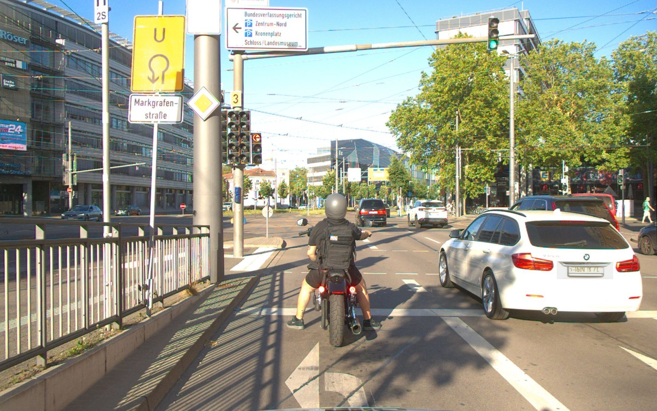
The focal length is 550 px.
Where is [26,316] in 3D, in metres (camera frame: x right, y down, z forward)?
(-1.97, 0.70, 3.55)

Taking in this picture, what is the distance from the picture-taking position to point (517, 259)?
22.6 feet

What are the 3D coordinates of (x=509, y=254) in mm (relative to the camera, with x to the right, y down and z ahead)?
(2258, 647, 7096)

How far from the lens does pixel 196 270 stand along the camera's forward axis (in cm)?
831

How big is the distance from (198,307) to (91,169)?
7698 centimetres

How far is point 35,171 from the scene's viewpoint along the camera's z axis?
69.9 metres

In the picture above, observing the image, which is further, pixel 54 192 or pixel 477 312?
pixel 54 192

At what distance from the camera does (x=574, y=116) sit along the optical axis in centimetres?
7095

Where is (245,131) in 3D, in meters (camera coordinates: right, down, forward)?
(-2.34, -1.78, 14.66)

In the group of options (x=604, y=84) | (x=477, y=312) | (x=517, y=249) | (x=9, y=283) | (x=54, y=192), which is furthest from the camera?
(x=54, y=192)

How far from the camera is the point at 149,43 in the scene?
249 inches

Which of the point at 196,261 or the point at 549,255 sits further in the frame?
the point at 196,261

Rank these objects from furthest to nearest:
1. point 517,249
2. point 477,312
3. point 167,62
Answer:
point 477,312 > point 517,249 > point 167,62

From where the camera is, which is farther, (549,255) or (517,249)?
(517,249)

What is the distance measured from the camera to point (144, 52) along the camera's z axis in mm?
6315

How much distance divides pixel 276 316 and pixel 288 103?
2000cm

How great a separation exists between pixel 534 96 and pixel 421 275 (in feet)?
193

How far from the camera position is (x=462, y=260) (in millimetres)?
9171

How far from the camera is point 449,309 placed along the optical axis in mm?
8021

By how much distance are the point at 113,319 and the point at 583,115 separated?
65.4 m

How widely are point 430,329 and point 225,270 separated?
609 centimetres

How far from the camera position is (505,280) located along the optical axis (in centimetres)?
709

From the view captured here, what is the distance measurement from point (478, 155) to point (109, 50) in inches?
2554
